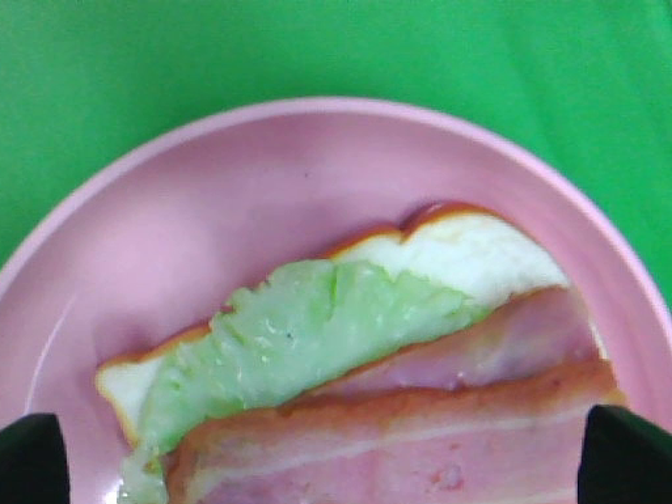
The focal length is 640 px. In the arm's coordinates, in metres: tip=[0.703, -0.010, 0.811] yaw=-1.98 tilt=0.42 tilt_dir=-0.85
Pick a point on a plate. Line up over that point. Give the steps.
Plate: at (252, 189)
Spot straight below the gripper: (285, 410)
Gap right in the picture ≈ -0.007 m
Gap up in the picture ≈ 0.060 m
Picture right, in the arm's axes = (cos(yaw), sin(yaw)) = (cos(-1.98), sin(-1.98)) = (-0.398, -0.917)
Picture up, in the arm's axes = (-sin(yaw), cos(yaw)) = (0.917, -0.398)
Move = gap right × picture right + gap up × picture up = -0.007 × (-0.398, -0.917) + 0.060 × (0.917, -0.398) = (0.058, -0.017) m
New position = tip + move = (0.703, -0.010) + (0.058, -0.017) = (0.761, -0.027) m
Length of the move = √(0.058² + (-0.017)²) = 0.060 m
Lined up before the move (within 0.02 m)? 0.060 ≥ 0.02, so no
